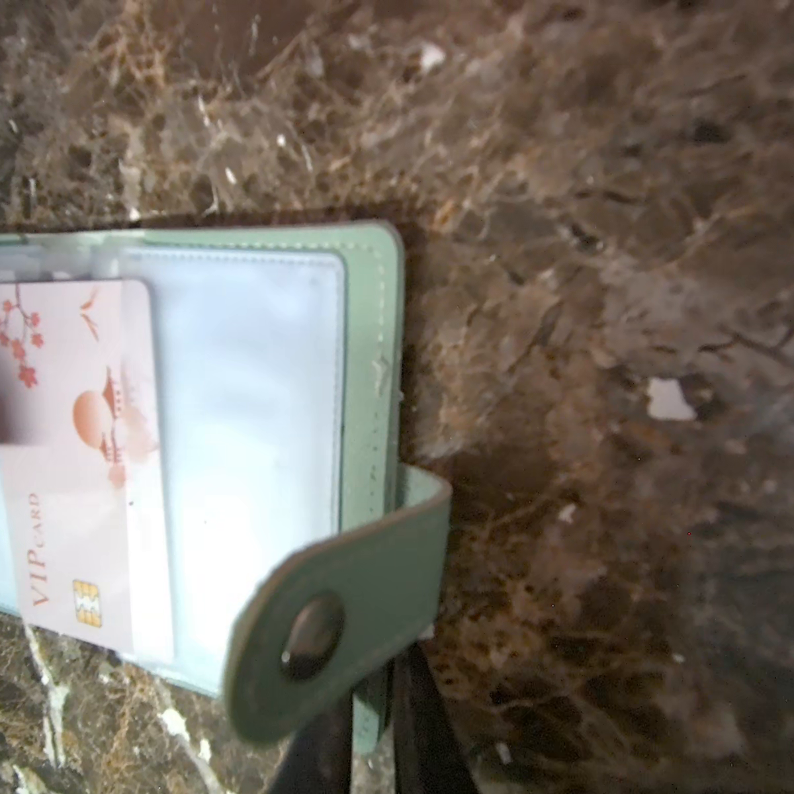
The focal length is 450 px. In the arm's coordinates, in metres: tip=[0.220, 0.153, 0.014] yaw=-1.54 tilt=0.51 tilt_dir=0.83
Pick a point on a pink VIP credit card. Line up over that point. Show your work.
Pink VIP credit card: pixel (62, 440)
Spot straight below the gripper: (364, 667)
Gap right in the image ~ -0.077 m
Gap up in the image ~ 0.042 m
Image right, in the arm's axes = (cos(yaw), sin(yaw)) = (cos(-1.54), sin(-1.54)) = (0.031, -1.000)
Image up, in the arm's axes = (-sin(yaw), cos(yaw)) = (1.000, 0.031)
Move = gap right * image right + gap up * image up = -0.077 * (0.031, -1.000) + 0.042 * (1.000, 0.031) = (0.040, 0.078) m
Goal = tip + move = (0.220, 0.153) + (0.040, 0.078) = (0.260, 0.231) m
Distance to move = sqrt(0.040**2 + 0.078**2) = 0.088 m
Already lined up (within 0.02 m)? 0.088 >= 0.02, so no
